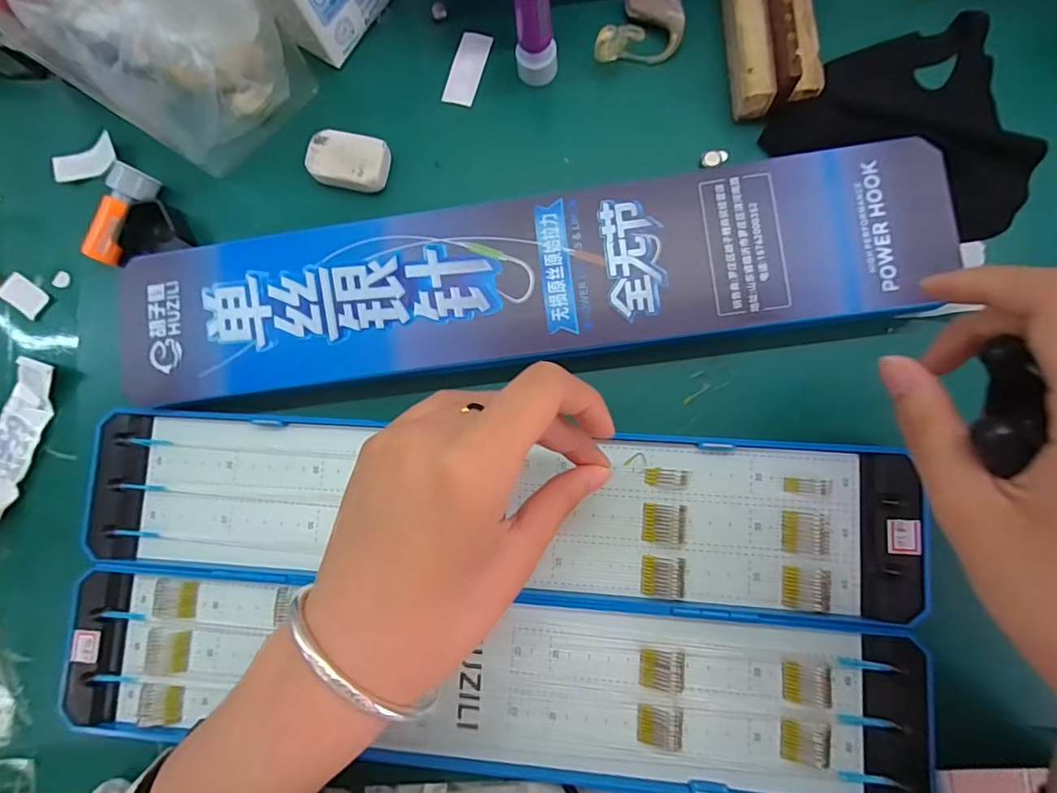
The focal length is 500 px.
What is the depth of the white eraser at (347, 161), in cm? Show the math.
Opposite edges: (305, 152), (390, 169)
Real size ~ 5.2 cm
Apparent size = sqrt((390 - 305)**2 + (169 - 152)**2) = 87 px
Distance = focal length * real size / apparent size = 500 * 5.2 / 87 = 29.9 cm
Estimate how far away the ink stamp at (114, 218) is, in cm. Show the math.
Opposite edges: (140, 170), (94, 261)
Real size ~ 6.1 cm
Apparent size = sqrt((140 - 94)**2 + (261 - 170)**2) = 102 px
Distance = focal length * real size / apparent size = 500 * 6.1 / 102 = 29.9 cm
